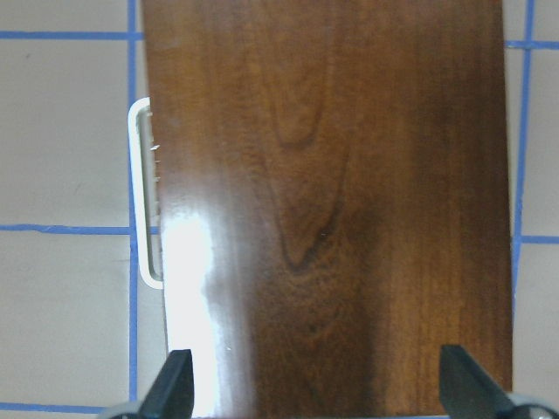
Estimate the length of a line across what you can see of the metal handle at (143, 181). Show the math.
Physical size: about 17.6 cm
Edges: (137, 101), (151, 286)
Size in the image = sqrt((151 - 137)^2 + (286 - 101)^2) = 186 px
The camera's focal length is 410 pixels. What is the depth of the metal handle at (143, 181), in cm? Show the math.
Depth = focal length * physical size / size in the image = 410 * 17.6 / 186 = 38.8 cm
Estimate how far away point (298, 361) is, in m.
0.310
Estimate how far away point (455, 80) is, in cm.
29.8
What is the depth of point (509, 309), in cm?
31.1
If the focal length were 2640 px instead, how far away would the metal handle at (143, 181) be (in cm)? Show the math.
Depth = focal length * physical size / size in the image = 2640 * 17.6 / 186 = 249.8 cm
